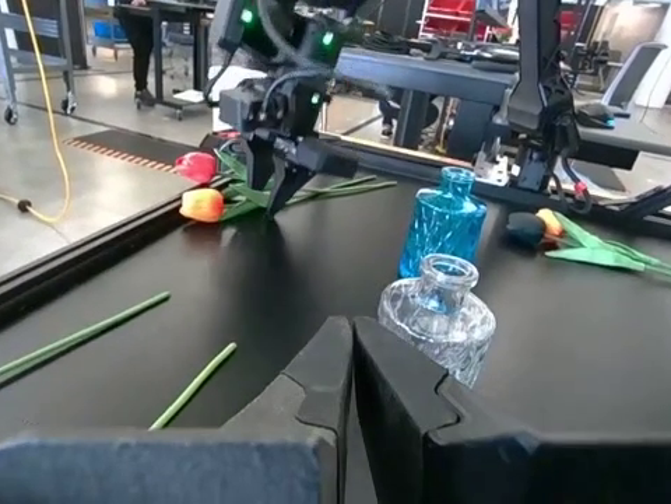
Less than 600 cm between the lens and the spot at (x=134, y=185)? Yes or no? Yes
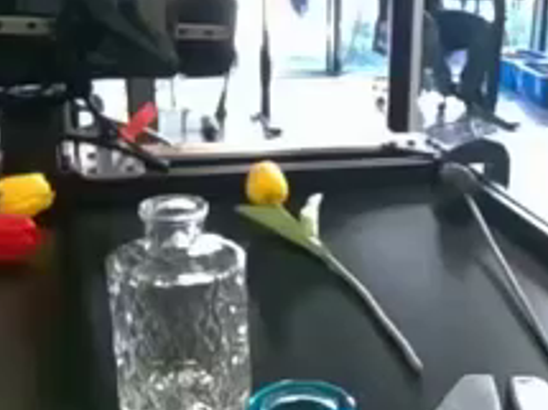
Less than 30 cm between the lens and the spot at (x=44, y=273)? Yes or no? No
